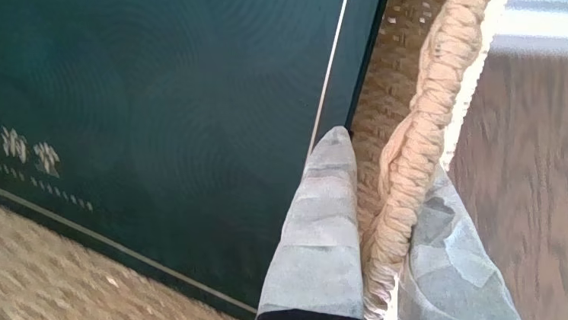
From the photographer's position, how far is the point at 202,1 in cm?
17.7

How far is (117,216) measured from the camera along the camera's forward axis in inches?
8.61

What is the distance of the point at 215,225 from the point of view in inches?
7.86

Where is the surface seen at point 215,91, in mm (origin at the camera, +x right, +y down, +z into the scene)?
(-25, -25, 185)

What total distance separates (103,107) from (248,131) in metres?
0.07

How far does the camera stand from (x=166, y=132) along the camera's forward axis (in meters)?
0.20

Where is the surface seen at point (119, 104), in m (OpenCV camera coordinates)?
(-0.066, -0.022, 0.204)

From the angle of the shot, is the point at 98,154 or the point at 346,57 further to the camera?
the point at 98,154

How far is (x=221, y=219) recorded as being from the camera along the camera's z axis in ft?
0.65

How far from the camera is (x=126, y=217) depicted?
0.711ft

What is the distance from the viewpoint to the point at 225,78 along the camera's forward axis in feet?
0.59

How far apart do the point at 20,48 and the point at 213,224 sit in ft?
0.37

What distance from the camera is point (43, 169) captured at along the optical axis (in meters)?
0.23

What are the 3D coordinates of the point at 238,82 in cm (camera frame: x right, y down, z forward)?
(-1.6, -2.8, 18.0)

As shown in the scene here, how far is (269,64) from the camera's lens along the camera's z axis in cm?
17.3

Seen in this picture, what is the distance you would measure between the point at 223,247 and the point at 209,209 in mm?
17

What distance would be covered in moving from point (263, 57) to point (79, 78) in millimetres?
85

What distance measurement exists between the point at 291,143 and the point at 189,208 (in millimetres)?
54

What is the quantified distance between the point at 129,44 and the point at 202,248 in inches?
3.39

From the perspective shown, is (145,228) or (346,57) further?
(145,228)
